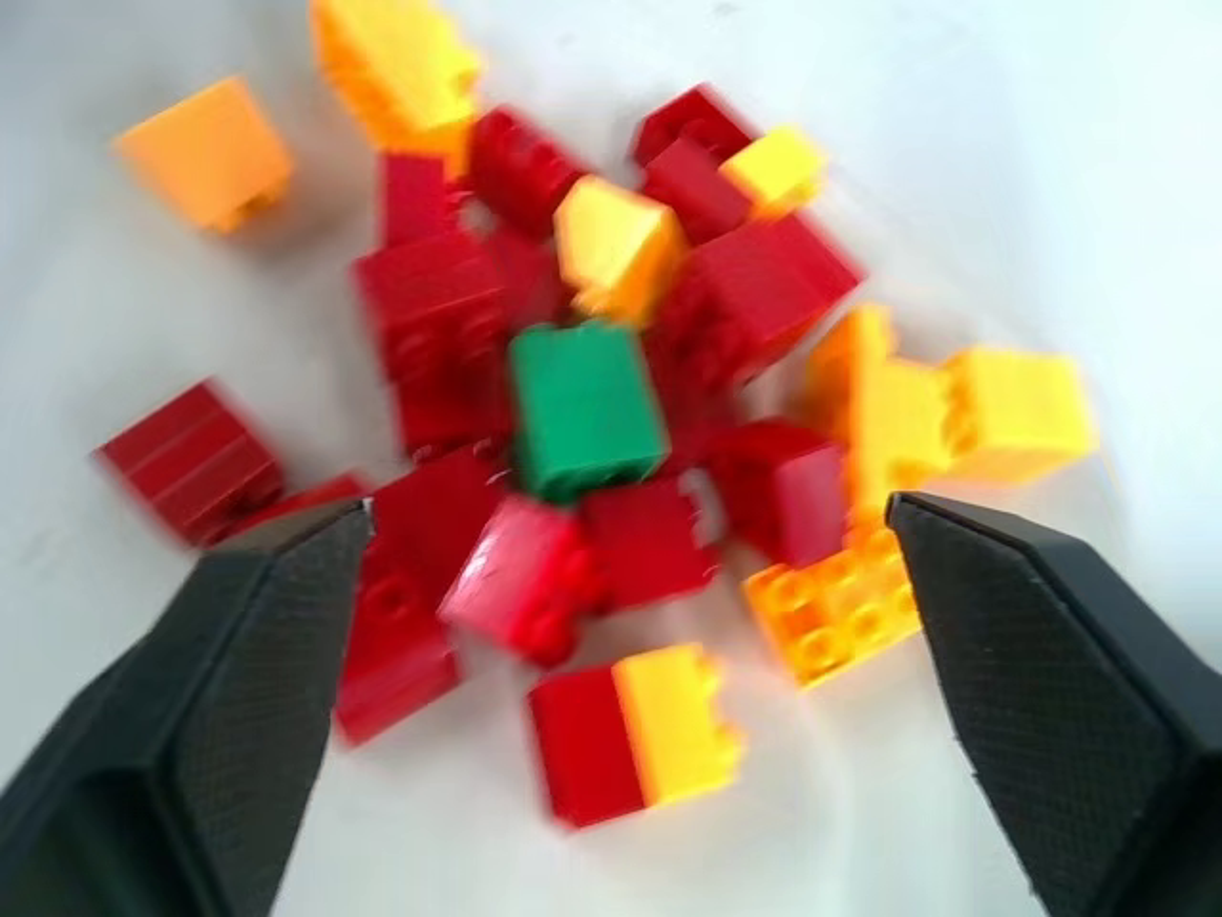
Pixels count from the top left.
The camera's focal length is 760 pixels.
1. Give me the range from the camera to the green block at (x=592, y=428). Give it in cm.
17.6 centimetres
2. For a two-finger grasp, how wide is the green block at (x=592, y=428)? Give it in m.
0.034 metres
